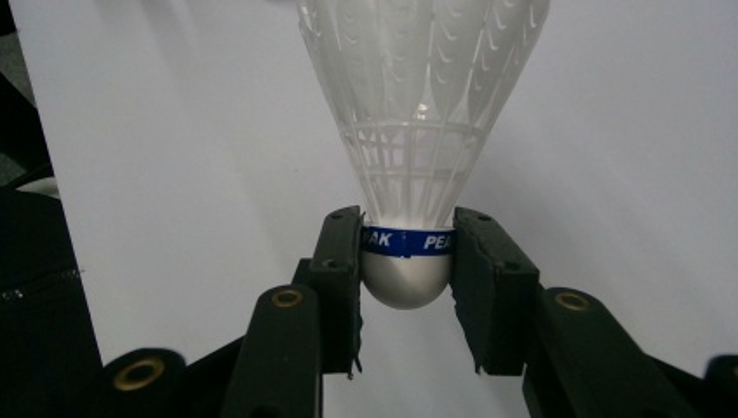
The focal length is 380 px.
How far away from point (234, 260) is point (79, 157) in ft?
0.424

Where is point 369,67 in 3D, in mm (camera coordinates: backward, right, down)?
(-67, 0, -25)

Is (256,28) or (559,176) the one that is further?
(256,28)

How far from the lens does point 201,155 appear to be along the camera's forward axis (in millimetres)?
228

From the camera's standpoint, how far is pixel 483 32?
63mm

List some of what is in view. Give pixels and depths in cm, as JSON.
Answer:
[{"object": "white plastic shuttlecock", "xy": [418, 112], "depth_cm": 6.8}]

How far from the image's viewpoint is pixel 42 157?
466 millimetres

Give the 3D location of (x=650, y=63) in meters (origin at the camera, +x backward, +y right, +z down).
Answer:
(-0.224, 0.168, -0.087)

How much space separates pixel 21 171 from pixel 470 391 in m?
0.599

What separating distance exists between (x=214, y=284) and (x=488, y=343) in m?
0.164

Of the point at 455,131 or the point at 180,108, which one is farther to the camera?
the point at 180,108

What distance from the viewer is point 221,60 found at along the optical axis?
253 mm

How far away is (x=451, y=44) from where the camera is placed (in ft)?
0.208

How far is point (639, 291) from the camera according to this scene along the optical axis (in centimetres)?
17.8

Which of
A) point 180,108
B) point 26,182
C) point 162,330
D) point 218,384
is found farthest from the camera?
point 26,182

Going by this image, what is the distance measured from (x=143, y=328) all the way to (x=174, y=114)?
131mm

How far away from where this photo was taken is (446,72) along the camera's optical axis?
65mm

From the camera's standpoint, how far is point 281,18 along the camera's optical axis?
26.1 cm
